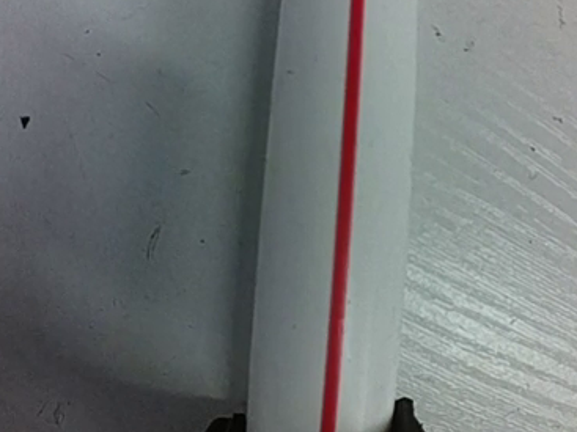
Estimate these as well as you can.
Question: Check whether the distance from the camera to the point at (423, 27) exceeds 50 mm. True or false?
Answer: true

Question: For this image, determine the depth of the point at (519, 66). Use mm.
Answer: 105 mm

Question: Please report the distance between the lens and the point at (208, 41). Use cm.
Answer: 10.4 cm

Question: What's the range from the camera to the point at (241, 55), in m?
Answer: 0.104 m

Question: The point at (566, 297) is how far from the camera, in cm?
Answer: 10.3 cm

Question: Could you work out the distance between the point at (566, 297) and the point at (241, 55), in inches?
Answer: 3.3 in

